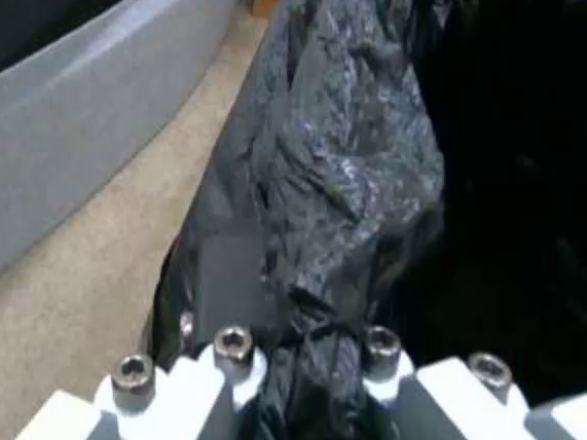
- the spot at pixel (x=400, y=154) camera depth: 11.7 cm
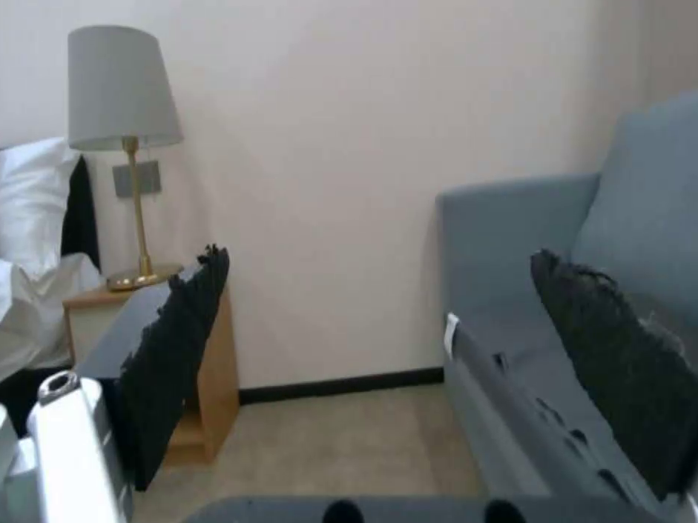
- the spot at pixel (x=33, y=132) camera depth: 135.8 cm
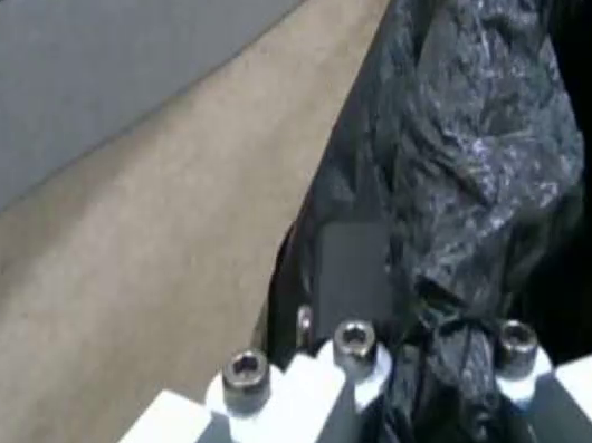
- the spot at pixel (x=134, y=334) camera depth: 54.2 cm
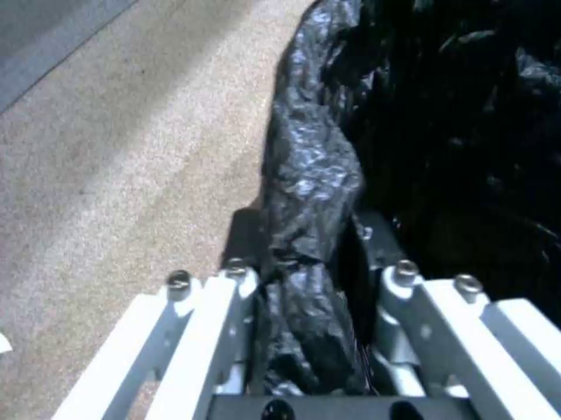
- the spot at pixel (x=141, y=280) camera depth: 32.3 cm
